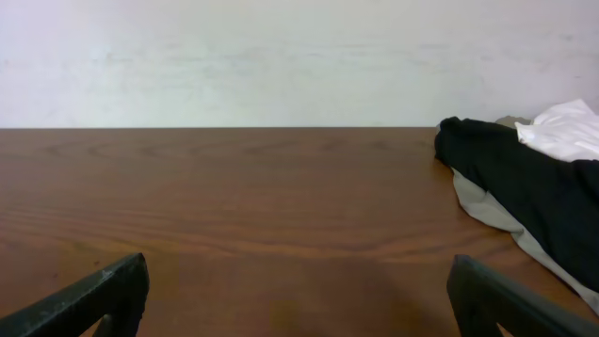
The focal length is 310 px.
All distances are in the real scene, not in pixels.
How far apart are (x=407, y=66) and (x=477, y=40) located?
4.41 inches

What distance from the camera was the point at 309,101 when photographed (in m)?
0.57

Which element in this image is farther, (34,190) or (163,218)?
(34,190)

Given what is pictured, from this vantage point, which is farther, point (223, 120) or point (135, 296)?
point (223, 120)

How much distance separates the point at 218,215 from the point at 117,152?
0.955ft

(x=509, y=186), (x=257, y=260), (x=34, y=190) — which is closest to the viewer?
(x=257, y=260)

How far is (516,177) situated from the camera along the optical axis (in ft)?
1.26

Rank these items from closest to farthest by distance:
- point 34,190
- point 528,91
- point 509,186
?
point 509,186 → point 34,190 → point 528,91

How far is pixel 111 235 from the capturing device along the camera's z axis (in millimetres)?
358

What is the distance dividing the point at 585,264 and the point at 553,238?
33 millimetres

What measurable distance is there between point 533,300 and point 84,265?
1.258ft

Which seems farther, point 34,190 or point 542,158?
point 34,190

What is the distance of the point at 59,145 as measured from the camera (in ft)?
1.92

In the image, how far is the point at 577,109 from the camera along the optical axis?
0.50 metres

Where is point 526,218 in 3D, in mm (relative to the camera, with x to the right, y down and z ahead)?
(248, 55, 333)

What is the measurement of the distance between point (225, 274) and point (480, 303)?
26.8 cm

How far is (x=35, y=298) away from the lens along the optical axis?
287mm

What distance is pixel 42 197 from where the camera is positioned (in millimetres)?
433

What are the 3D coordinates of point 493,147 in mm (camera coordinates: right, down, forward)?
(281, -31, 440)

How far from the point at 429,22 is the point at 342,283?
0.43 meters

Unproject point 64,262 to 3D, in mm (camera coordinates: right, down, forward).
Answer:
(-254, 101, 325)

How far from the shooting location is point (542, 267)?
0.986 feet

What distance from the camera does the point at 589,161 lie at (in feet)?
1.17
